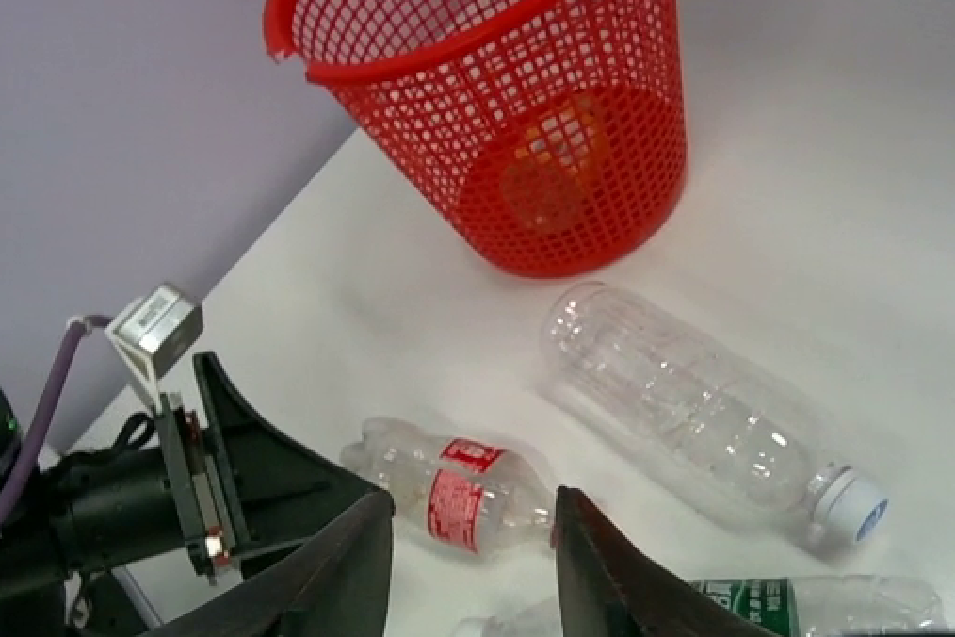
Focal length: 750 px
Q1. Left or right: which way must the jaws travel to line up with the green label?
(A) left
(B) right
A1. (B)

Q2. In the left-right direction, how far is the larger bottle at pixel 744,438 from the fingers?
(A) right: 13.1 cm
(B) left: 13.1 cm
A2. (A)

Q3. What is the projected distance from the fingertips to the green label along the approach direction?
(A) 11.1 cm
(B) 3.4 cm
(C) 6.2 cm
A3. (C)

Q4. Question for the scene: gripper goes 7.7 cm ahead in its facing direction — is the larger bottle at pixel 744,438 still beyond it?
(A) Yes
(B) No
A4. (A)

